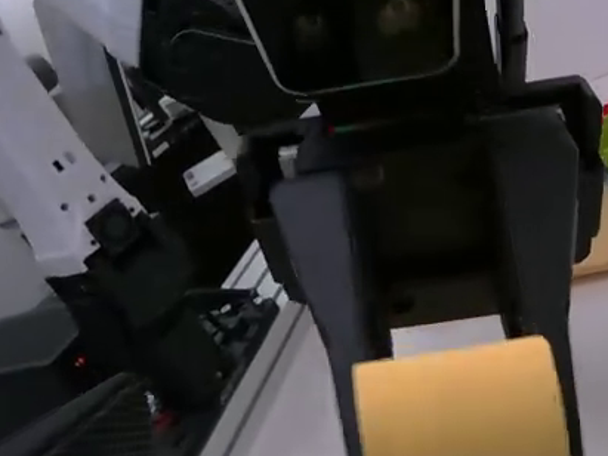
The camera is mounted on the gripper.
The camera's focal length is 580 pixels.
Using the gripper's own axes, the move from the fingertips to the pale-yellow plastic block at (465, 434) is 11 mm to the right, 3 mm down and 4 mm back.
